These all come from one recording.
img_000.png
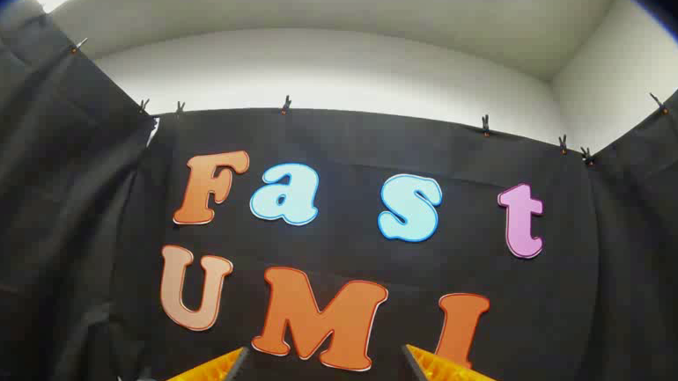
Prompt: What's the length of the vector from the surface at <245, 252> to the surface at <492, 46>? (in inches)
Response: 95.9 inches.

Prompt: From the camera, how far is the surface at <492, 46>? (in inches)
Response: 71.7 inches.

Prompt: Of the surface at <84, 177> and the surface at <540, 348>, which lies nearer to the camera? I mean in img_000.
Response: The surface at <540, 348>.

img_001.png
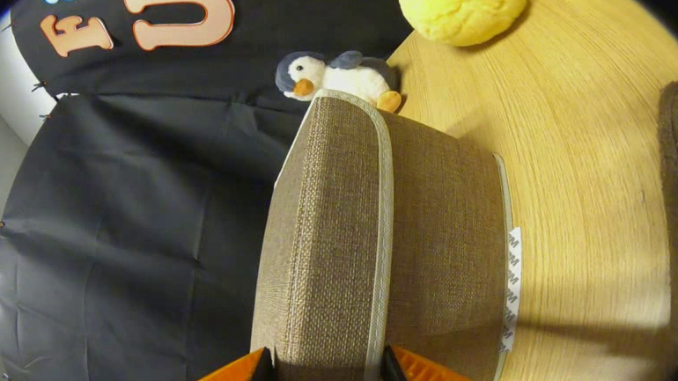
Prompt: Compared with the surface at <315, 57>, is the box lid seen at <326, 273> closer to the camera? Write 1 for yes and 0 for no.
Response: 1

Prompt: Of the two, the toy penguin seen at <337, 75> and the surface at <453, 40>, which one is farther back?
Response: The toy penguin seen at <337, 75>.

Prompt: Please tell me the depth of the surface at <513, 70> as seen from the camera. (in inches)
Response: 9.2 inches.

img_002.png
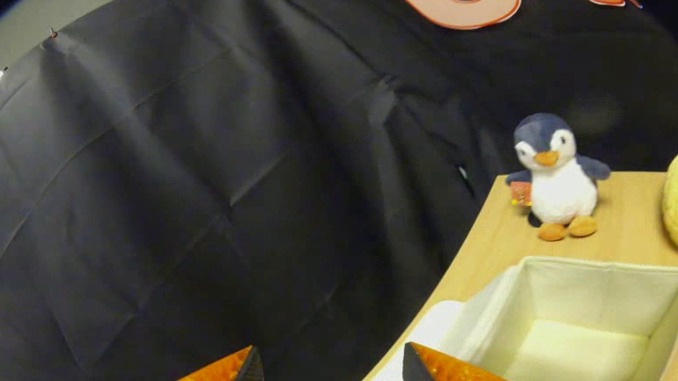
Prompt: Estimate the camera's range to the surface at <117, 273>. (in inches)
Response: 20.2 inches.

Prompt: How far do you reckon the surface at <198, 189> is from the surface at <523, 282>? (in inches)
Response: 26.6 inches.

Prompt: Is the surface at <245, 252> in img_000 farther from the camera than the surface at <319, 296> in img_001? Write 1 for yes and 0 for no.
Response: 1

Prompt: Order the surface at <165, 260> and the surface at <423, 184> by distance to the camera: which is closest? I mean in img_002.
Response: The surface at <165, 260>.

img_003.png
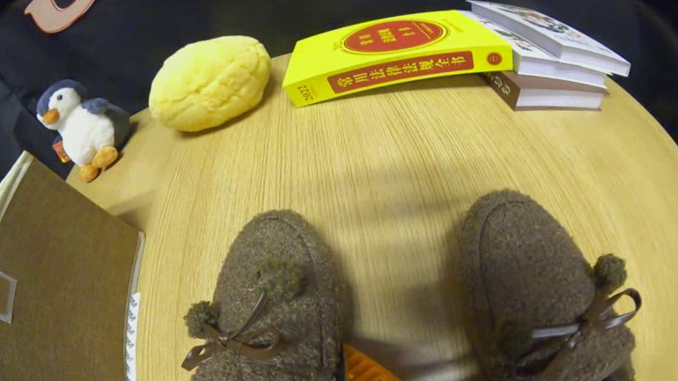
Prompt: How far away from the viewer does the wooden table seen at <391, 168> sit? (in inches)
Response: 9.4 inches.

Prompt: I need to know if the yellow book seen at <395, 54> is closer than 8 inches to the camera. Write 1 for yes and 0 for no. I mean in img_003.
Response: 0

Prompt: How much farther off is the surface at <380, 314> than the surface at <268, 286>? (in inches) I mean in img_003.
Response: 1.7 inches.

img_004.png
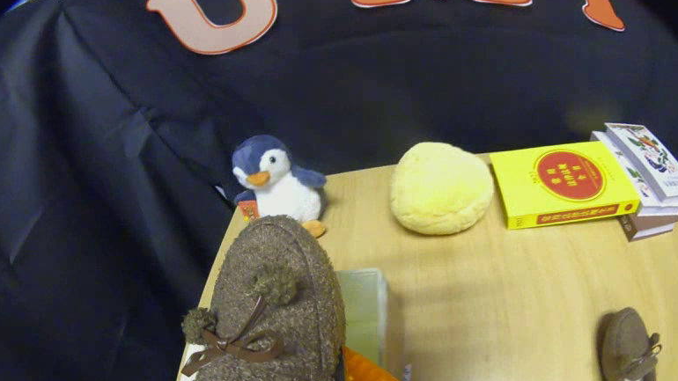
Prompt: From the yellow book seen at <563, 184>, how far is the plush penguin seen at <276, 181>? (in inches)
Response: 19.3 inches.

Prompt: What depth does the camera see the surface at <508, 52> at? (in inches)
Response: 16.5 inches.

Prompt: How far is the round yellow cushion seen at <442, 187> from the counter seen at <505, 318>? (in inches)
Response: 9.0 inches.

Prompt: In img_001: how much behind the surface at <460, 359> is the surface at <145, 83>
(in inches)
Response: 25.2 inches.

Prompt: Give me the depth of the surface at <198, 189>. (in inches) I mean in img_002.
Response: 25.3 inches.

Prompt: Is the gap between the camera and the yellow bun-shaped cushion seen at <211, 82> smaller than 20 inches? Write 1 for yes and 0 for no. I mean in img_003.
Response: 1

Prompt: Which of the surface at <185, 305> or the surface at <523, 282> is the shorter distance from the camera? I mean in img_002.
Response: The surface at <523, 282>.

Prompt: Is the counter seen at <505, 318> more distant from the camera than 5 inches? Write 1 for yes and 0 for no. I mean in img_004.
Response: 1

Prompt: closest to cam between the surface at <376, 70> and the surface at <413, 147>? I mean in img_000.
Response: The surface at <413, 147>.

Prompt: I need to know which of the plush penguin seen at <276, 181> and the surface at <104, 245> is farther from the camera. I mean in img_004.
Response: The surface at <104, 245>.

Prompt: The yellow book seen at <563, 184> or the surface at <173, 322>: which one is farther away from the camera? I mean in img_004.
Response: The surface at <173, 322>.

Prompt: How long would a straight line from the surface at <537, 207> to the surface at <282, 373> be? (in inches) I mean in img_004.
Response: 17.5 inches.

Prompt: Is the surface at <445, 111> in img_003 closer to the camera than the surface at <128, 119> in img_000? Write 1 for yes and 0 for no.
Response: 1

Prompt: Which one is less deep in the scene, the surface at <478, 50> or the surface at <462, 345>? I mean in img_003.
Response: The surface at <462, 345>.

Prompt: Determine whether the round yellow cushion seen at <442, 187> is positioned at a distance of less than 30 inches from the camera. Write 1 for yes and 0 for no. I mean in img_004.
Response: 1

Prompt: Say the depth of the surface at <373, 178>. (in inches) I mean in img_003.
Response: 9.3 inches.

